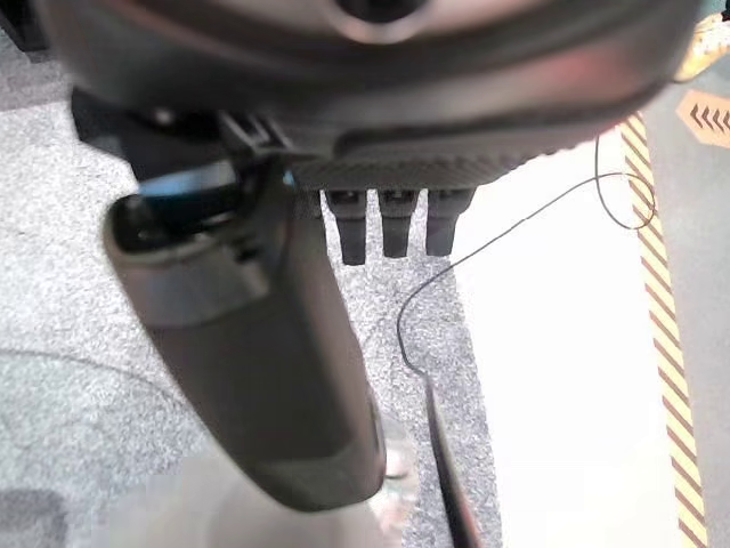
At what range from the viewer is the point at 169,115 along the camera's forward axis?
2.02 inches

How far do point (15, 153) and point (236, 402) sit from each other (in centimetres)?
64.2

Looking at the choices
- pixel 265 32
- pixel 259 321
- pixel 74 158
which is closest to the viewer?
pixel 265 32

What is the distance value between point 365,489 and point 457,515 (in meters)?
0.034

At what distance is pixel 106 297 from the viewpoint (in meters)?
0.456

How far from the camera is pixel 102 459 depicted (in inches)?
16.43

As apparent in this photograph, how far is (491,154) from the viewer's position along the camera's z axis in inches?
2.41

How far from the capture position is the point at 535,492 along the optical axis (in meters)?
0.532

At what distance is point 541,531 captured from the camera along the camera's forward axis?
1.707ft

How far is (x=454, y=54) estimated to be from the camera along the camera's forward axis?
0.044m

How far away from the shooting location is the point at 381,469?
0.110m

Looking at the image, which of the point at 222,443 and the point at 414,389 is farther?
the point at 414,389

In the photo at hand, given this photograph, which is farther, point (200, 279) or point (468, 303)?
point (468, 303)

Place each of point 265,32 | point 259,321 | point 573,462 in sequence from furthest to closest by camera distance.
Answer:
point 573,462
point 259,321
point 265,32

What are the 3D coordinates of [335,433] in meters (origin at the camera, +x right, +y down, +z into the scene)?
(-0.007, 0.037, 0.085)

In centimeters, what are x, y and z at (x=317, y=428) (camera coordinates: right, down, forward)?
(-1.1, 3.4, 8.1)

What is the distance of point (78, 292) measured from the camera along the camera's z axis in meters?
0.450

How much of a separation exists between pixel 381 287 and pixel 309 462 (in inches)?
18.55

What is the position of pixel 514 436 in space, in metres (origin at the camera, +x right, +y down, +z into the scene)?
(0.243, 0.243, 0.545)

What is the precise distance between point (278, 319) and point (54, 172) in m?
0.607

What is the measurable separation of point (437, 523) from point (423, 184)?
0.563 metres

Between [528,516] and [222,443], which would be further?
[528,516]

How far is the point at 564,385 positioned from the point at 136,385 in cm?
65.4
